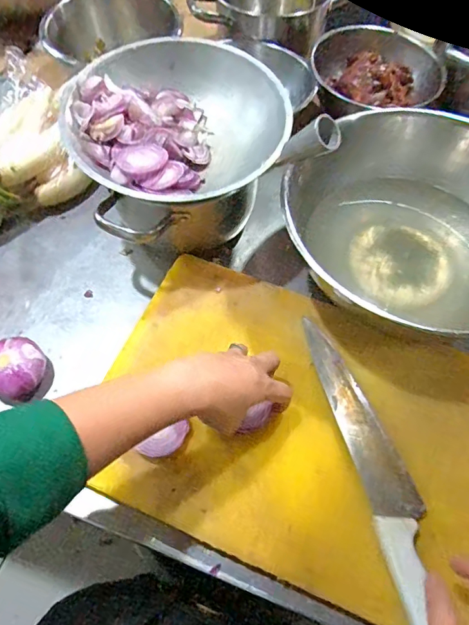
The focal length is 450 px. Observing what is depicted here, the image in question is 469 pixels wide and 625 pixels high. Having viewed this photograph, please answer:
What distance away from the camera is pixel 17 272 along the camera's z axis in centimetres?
60.7

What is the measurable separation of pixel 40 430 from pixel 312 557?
0.279 metres

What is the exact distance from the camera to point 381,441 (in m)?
0.470

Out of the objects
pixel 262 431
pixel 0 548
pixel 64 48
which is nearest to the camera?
pixel 0 548

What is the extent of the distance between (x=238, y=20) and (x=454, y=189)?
1.667 ft

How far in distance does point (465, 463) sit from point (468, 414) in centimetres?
5.4

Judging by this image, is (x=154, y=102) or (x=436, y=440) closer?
(x=436, y=440)

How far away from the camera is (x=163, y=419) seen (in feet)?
1.187

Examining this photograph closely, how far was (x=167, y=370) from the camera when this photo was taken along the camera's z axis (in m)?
0.372

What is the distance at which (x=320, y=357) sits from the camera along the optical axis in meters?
0.526

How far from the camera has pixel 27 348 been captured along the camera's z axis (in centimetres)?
51.3

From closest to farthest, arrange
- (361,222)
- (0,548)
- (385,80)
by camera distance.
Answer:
1. (0,548)
2. (361,222)
3. (385,80)

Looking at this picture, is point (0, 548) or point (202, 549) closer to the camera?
point (0, 548)

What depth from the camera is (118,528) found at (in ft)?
1.494

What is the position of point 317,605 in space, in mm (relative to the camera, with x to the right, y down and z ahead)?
(75, 263, 400)

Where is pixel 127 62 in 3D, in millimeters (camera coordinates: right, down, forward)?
(-141, -328, 586)

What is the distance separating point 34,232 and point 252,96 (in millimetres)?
361

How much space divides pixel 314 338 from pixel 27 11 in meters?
0.878

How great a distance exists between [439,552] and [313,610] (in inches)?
5.08

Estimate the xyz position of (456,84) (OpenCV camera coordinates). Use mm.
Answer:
(387, -399, 779)

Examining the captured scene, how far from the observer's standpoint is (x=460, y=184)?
1.756ft

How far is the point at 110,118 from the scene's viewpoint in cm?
53.3

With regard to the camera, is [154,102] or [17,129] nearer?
[154,102]
